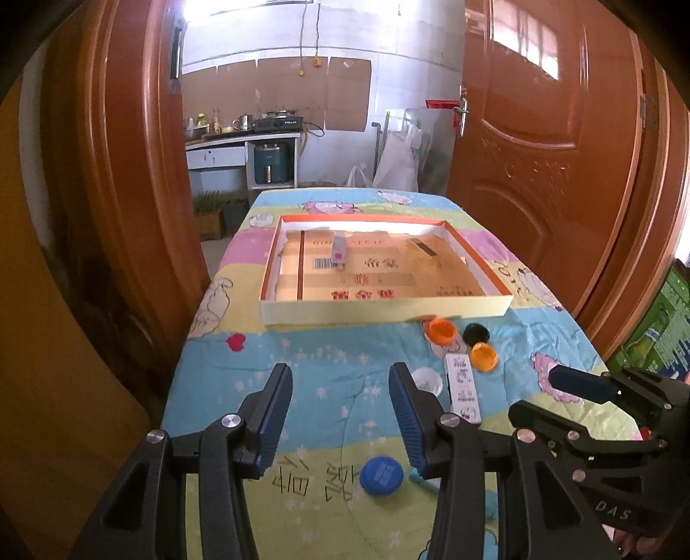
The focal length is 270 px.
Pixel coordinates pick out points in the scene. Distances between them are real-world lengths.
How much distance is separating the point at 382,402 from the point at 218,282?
9.49 inches

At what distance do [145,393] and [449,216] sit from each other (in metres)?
0.659

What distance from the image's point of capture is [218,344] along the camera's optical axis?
0.240m

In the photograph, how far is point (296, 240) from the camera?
416 millimetres

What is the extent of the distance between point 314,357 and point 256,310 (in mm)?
91

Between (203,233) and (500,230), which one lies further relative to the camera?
(203,233)

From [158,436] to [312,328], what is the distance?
211mm

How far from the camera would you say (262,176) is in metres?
1.616

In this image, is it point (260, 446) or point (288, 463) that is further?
point (288, 463)

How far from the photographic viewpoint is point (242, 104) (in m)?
1.546

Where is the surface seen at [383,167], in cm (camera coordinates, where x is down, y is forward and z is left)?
(-85.6, 153.3, -25.9)

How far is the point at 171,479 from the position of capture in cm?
5.3

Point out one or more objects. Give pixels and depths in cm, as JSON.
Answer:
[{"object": "quilted table", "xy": [328, 358], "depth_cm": 24.2}, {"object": "shallow cardboard tray", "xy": [388, 308], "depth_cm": 27.0}]

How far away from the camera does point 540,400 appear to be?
20.2 centimetres

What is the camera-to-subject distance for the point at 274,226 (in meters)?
0.462

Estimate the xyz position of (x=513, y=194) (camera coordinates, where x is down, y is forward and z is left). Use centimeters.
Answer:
(-35.2, 68.8, -56.3)

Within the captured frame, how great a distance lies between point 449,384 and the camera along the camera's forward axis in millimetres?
219

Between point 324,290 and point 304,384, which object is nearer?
point 304,384
